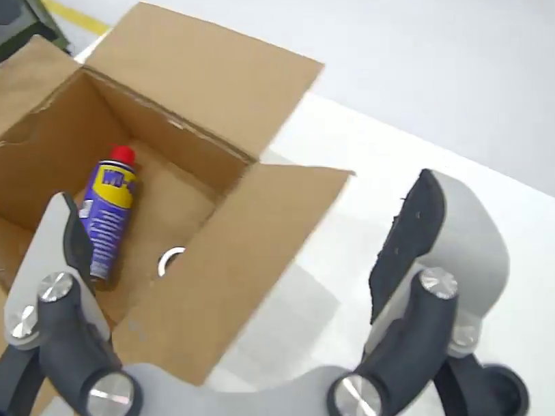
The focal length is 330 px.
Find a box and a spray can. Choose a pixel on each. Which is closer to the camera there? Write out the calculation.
Box: pixel (196, 95), depth ≈ 35.1 cm
Spray can: pixel (112, 187), depth ≈ 44.2 cm
Compare the depths: 35.1 < 44.2
Closer to the camera: box
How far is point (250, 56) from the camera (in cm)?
34.9
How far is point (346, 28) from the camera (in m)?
1.585
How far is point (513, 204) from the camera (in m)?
0.387
